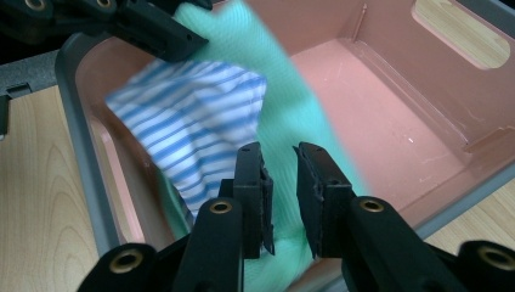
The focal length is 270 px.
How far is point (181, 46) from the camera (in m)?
0.128
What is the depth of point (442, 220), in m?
0.105
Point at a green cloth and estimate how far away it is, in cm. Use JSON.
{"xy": [242, 45], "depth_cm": 12.5}
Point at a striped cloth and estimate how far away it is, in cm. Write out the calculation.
Location: (186, 106)
Opposite edges: (151, 156), (257, 75)
Size in pixels = √((257 − 151)² + (156 − 75)²) = 133 px
Real size ≈ 6.4 cm
Depth = focal length × real size ÷ size in pixels = 270 × 6.4 ÷ 133 = 13.0 cm
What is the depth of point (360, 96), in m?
0.245
